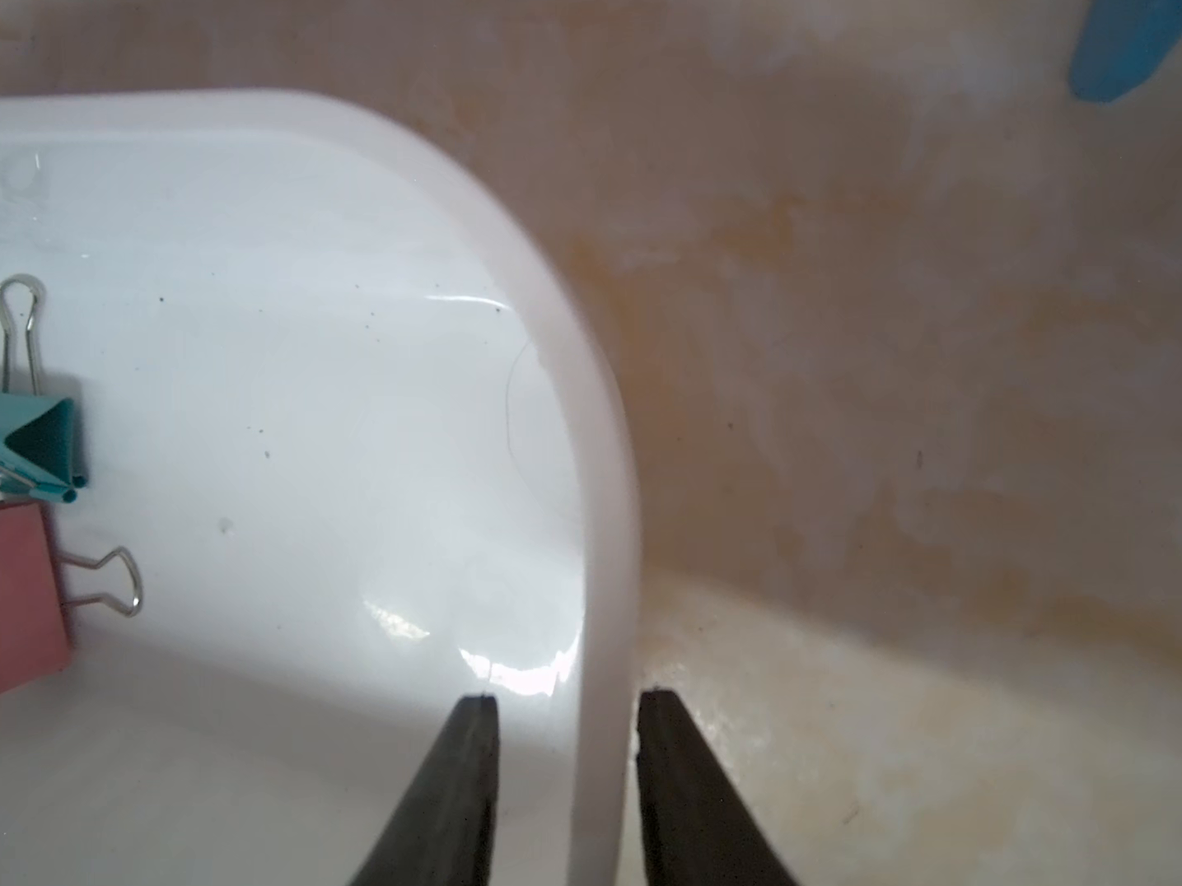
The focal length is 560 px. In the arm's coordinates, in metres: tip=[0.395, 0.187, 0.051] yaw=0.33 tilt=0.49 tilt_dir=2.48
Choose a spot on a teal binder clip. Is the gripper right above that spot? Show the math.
Teal binder clip: at (8, 436)
Going straight down, the gripper lands at: (603, 637)
Gap right in the image ≈ -0.170 m
Gap up in the image ≈ 0.043 m
Image right, in the arm's axes = (cos(yaw), sin(yaw)) = (cos(0.33), sin(0.33)) = (0.946, 0.324)
Image up, in the arm's axes = (-sin(yaw), cos(yaw)) = (-0.324, 0.946)
Move = gap right × image right + gap up × image up = -0.170 × (0.946, 0.324) + 0.043 × (-0.324, 0.946) = (-0.175, -0.014) m
Target = tip + move = (0.395, 0.187) + (-0.175, -0.014) = (0.220, 0.173) m
Distance to move = √((-0.175)² + (-0.014)²) = 0.176 m
Lined up (within 0.02 m)? 0.176 ≥ 0.02, so no
